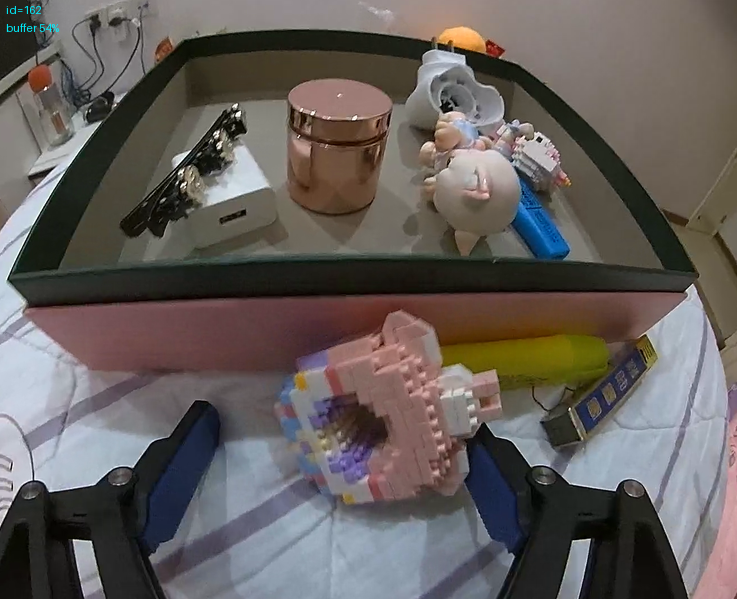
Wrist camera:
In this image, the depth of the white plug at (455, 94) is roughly 20 cm.
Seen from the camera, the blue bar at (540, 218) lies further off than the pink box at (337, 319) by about 8 cm.
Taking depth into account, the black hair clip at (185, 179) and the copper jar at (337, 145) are 6 cm apart.
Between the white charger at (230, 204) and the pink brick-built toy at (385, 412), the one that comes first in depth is the pink brick-built toy.
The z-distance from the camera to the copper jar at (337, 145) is 13 cm.
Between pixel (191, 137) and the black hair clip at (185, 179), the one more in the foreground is the black hair clip at (185, 179).
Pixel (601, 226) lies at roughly 18 cm from the camera.
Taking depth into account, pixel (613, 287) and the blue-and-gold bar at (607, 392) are 5 cm apart.
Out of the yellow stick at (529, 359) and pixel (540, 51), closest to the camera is the yellow stick at (529, 359).
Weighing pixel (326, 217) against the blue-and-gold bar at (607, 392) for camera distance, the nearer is the blue-and-gold bar at (607, 392).
